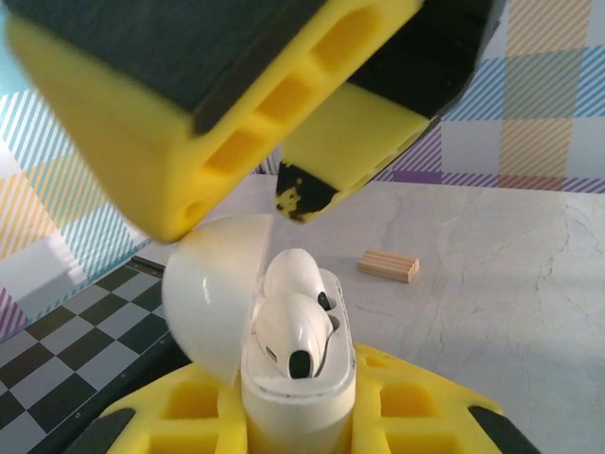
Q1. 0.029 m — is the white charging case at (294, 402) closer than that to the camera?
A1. no

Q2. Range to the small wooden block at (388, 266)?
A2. 0.40 m

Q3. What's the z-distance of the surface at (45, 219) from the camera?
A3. 0.50 m

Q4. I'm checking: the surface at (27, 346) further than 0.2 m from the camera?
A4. yes

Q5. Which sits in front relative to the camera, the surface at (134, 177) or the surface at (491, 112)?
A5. the surface at (134, 177)

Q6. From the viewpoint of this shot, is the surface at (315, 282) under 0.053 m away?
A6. no

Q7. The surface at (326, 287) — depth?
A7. 0.09 m

